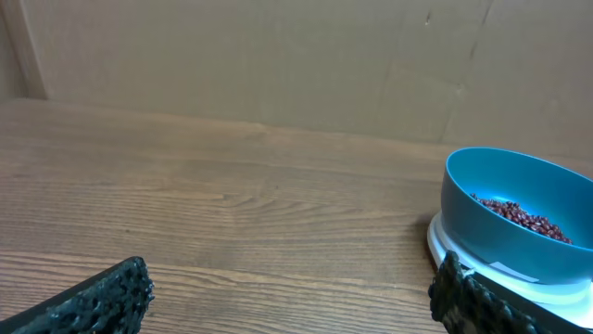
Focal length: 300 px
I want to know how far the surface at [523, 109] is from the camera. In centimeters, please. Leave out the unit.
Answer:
59.4
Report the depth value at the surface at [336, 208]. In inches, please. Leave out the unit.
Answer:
15.6
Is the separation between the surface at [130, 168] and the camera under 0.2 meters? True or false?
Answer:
false
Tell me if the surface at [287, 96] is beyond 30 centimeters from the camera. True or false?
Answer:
true
